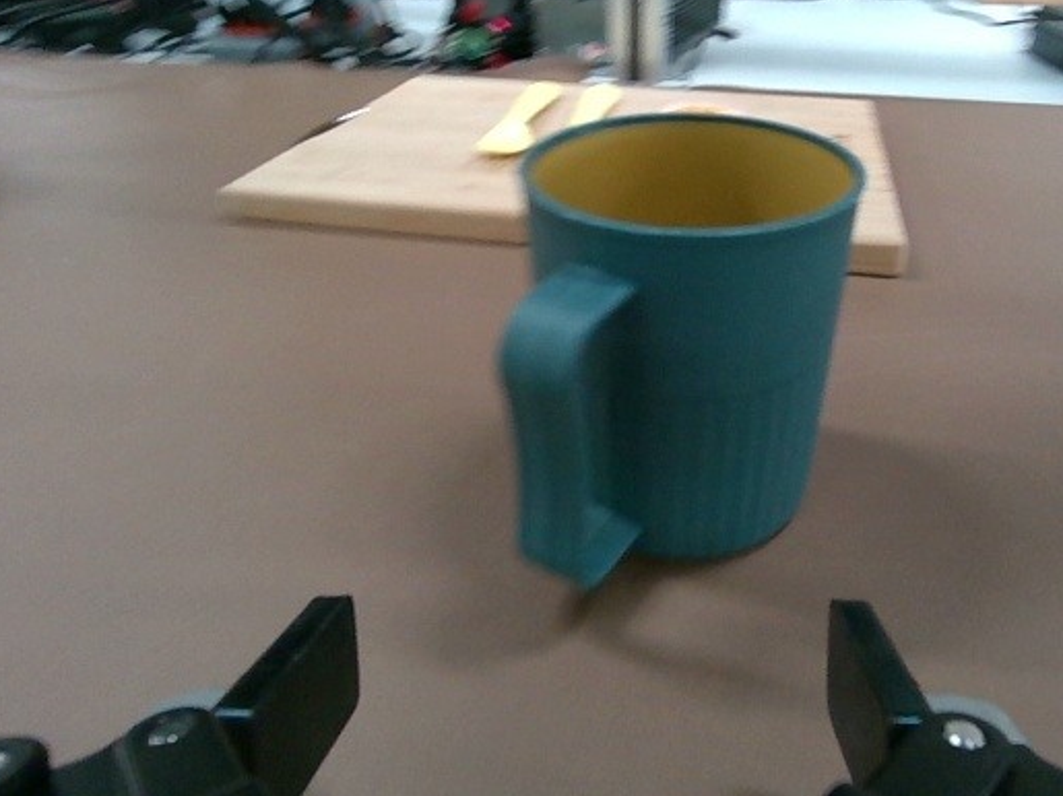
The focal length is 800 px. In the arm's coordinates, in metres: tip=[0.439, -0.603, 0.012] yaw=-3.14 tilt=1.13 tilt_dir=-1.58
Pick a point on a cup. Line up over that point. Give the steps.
Cup: pixel (675, 337)
Where the gripper would land: (594, 709)
Offset right in the image ≈ 0.017 m
Offset up in the image ≈ 0.038 m
Image right, in the arm's axes = (cos(yaw), sin(yaw)) = (cos(-3.14), sin(-3.14)) = (-1.000, -0.002)
Image up, in the arm's axes = (-sin(yaw), cos(yaw)) = (0.002, -1.000)
Move = offset right × image right + offset up × image up = 0.017 × (-1.000, -0.002) + 0.038 × (0.002, -1.000) = (-0.017, -0.038) m
New position = tip + move = (0.439, -0.603) + (-0.017, -0.038) = (0.422, -0.641) m
Length of the move = √((-0.017)² + (-0.038)²) = 0.042 m
Lined up before the move (within 0.02 m)? 0.042 ≥ 0.02, so no
